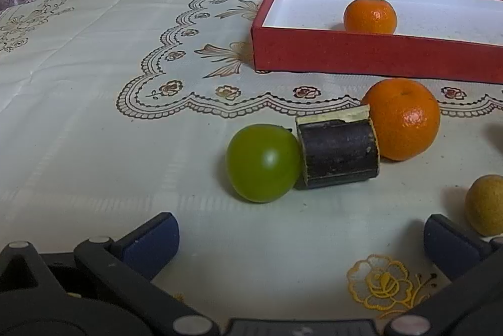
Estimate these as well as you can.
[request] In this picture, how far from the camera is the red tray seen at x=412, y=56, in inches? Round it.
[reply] 10 inches
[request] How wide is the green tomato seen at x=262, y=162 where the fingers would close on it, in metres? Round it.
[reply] 0.03 metres
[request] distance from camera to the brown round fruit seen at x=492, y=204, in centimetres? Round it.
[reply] 14 centimetres
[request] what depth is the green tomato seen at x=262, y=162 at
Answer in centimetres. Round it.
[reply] 15 centimetres
